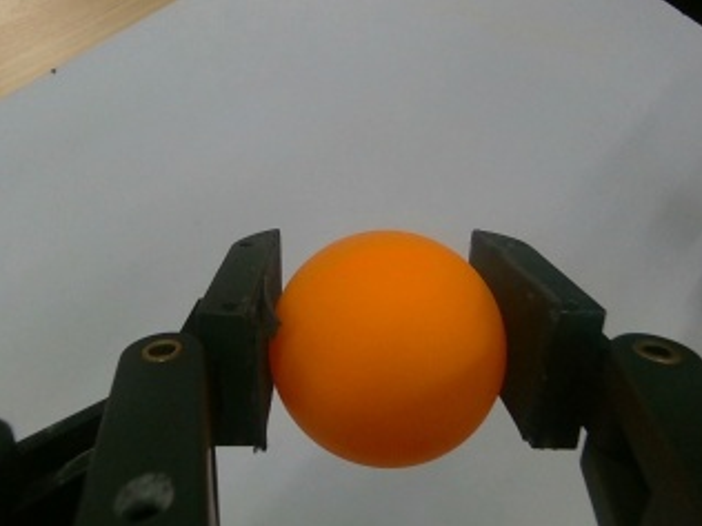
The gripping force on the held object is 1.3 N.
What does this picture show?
A dark two-fingered gripper is holding an orange ball above a pale, plain surface.
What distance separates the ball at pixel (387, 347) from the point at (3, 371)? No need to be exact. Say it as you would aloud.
two hundred fourteen millimetres
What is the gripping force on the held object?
1.3 N
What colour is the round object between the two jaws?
The round object is orange.
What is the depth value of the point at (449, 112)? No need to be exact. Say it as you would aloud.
three hundred fourteen millimetres
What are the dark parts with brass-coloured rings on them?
Gripper fingers
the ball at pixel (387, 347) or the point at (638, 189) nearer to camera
the ball at pixel (387, 347)
